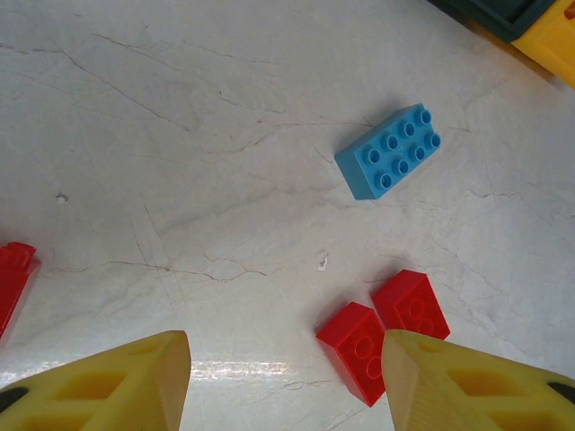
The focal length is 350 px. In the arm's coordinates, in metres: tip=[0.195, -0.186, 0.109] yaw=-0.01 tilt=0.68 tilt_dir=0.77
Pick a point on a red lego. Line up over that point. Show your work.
Red lego: pixel (350, 338)
Where the gripper would land: (189, 289)
Offset right in the image ≈ 0.081 m
Offset up in the image ≈ -0.031 m
Image right, in the arm's axes = (cos(yaw), sin(yaw)) = (cos(-0.01), sin(-0.01)) = (1.000, -0.010)
Image up, in the arm's axes = (-sin(yaw), cos(yaw)) = (0.010, 1.000)
Move = offset right * image right + offset up * image up = 0.081 * (1.000, -0.010) + (-0.031) * (0.010, 1.000) = (0.081, -0.032) m
Goal = tip + move = (0.195, -0.186) + (0.081, -0.032) = (0.276, -0.218) m
Distance to move = sqrt(0.081^2 + (-0.032)^2) = 0.087 m
Lined up already (within 0.02 m)? 0.087 >= 0.02, so no
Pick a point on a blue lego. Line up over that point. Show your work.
Blue lego: pixel (374, 163)
Where the gripper would land: (189, 289)
Offset right in the image ≈ 0.093 m
Offset up in the image ≈ 0.065 m
Image right, in the arm's axes = (cos(yaw), sin(yaw)) = (cos(-0.01), sin(-0.01)) = (1.000, -0.010)
Image up, in the arm's axes = (-sin(yaw), cos(yaw)) = (0.010, 1.000)
Move = offset right * image right + offset up * image up = 0.093 * (1.000, -0.010) + 0.065 * (0.010, 1.000) = (0.094, 0.064) m
Goal = tip + move = (0.195, -0.186) + (0.094, 0.064) = (0.289, -0.122) m
Distance to move = sqrt(0.094^2 + 0.064^2) = 0.114 m
Lined up already (within 0.02 m)? 0.114 >= 0.02, so no
